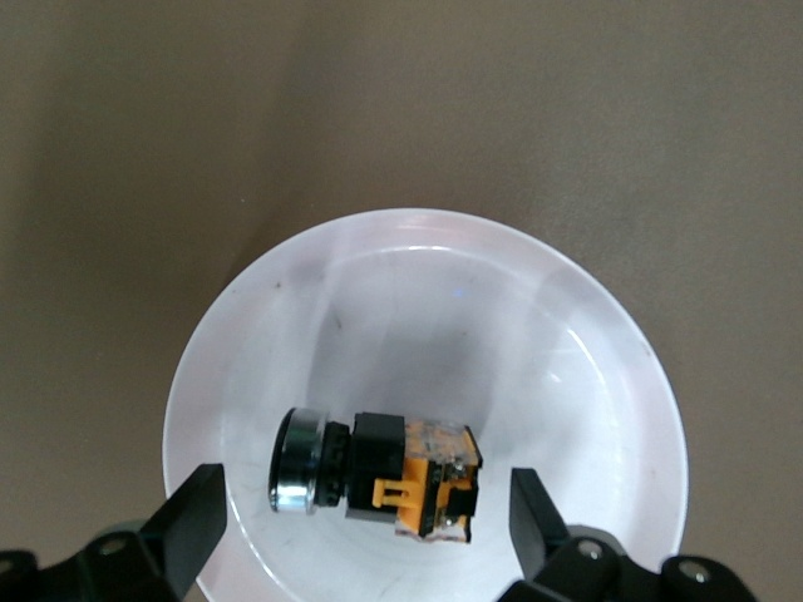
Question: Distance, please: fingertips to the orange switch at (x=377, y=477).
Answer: 1.1 cm

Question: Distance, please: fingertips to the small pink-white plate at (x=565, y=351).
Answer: 8.1 cm

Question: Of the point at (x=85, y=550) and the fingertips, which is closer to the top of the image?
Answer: the fingertips

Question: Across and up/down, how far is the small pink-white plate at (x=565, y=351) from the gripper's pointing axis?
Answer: 6.9 cm right, then 4.1 cm up

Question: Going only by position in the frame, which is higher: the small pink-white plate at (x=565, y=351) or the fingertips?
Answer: the small pink-white plate at (x=565, y=351)

